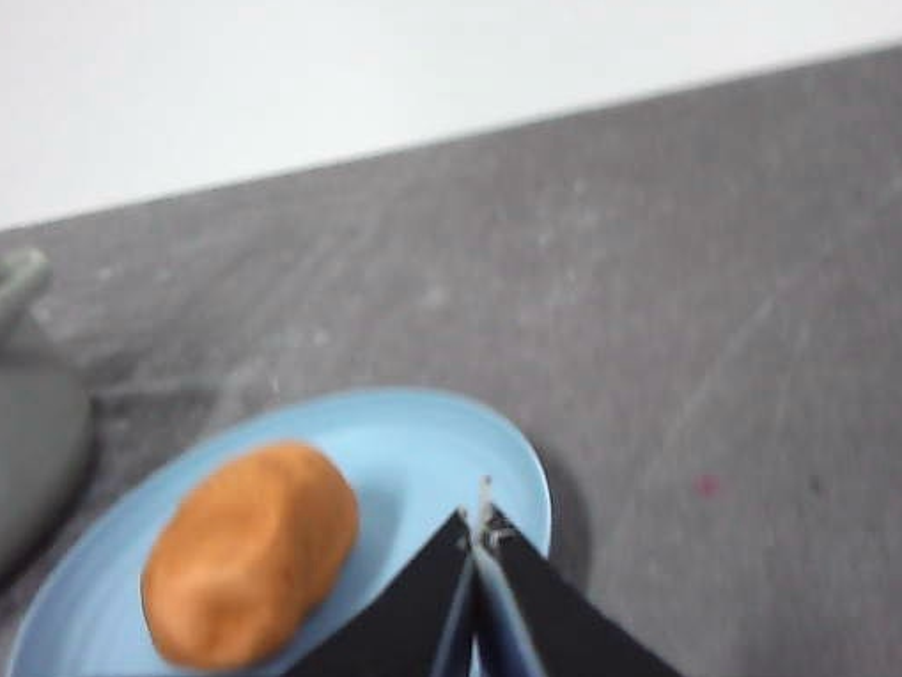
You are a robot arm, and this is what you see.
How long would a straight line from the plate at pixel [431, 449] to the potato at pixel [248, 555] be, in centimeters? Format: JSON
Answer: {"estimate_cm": 11.3}
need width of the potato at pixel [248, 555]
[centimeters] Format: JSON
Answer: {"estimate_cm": 5.9}
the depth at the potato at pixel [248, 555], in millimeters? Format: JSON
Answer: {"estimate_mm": 253}
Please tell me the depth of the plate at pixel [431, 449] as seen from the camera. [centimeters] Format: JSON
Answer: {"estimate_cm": 35.0}
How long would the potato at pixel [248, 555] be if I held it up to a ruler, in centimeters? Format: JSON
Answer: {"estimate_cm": 8.4}
